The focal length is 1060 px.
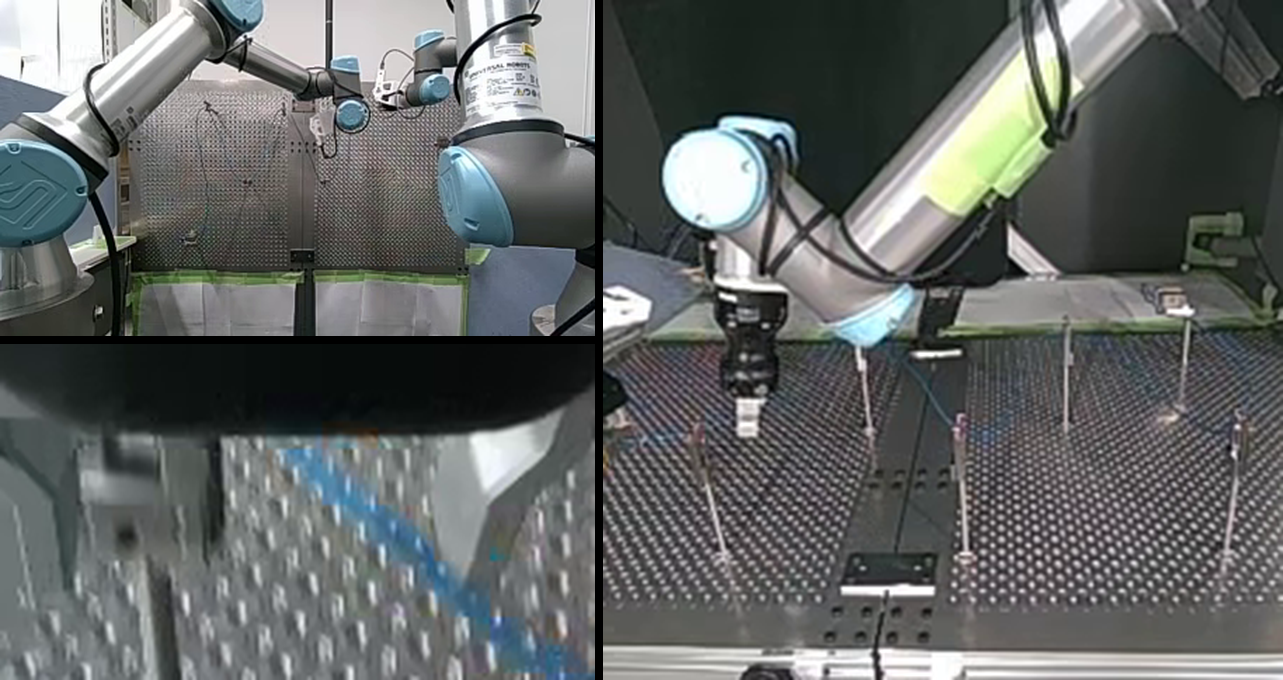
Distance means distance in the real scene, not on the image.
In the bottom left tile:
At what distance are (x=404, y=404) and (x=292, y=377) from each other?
1.1 centimetres

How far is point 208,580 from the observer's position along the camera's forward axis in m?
0.373

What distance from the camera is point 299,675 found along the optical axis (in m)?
0.337

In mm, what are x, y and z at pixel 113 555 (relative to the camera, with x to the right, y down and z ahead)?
(-38, 9, 215)

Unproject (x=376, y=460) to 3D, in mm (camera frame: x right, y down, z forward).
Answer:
(31, -20, 428)

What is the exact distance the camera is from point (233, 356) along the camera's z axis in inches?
3.65

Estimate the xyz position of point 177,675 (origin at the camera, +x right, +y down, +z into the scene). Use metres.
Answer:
(-0.028, 0.038, 0.245)

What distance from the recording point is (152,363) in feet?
0.304

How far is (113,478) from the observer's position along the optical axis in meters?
0.205

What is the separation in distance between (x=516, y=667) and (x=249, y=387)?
26.2 cm

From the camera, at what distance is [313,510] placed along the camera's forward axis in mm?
404

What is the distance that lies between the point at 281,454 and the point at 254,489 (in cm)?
2.6

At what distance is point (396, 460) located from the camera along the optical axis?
428 millimetres

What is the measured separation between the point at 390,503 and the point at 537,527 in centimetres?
5.3

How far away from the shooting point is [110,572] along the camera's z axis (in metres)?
0.376

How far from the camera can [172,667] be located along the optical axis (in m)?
0.243
